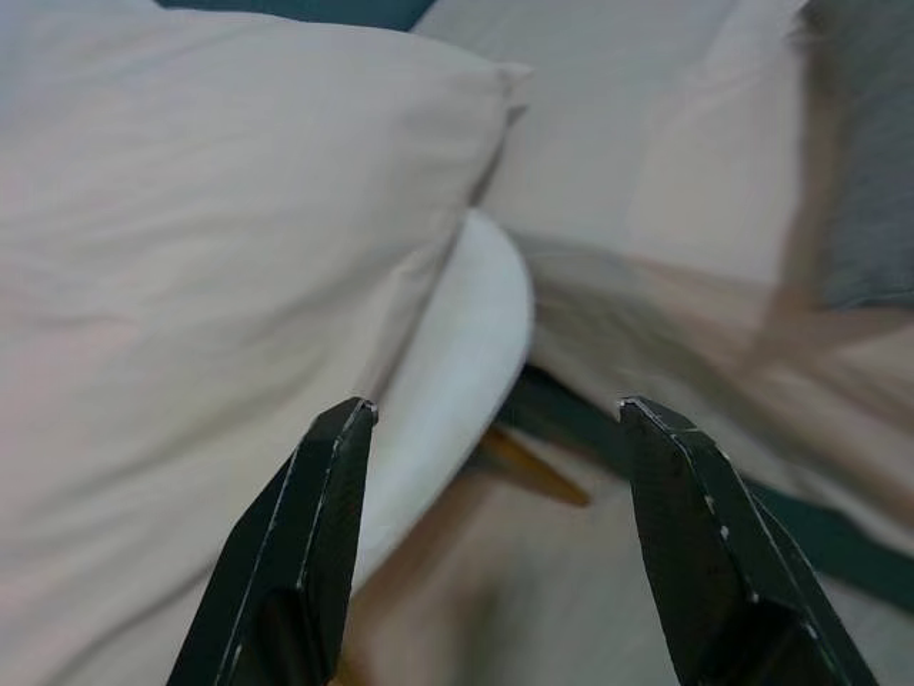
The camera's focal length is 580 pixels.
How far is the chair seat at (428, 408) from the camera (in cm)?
40.2
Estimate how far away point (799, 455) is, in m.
0.432
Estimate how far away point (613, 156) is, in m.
0.484
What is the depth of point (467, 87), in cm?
46.5
